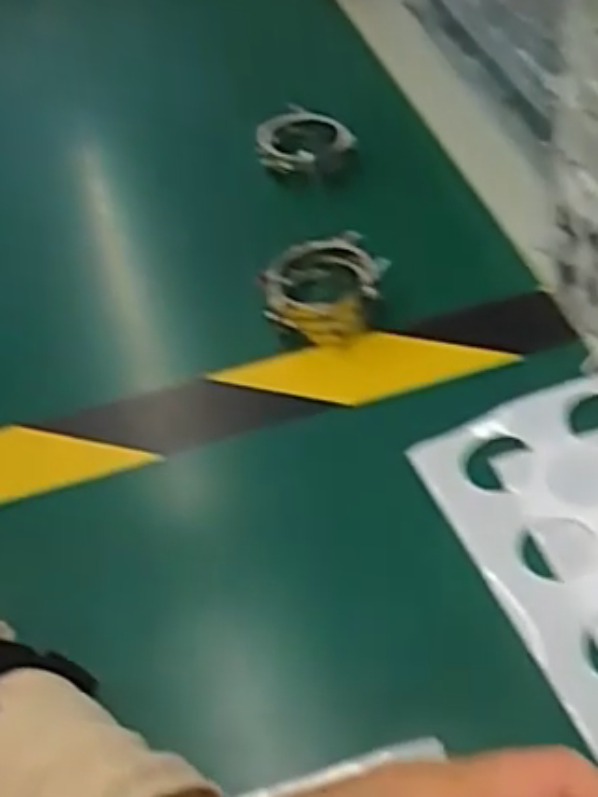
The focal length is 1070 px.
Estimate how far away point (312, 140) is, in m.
0.564
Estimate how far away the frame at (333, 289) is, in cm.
48.1
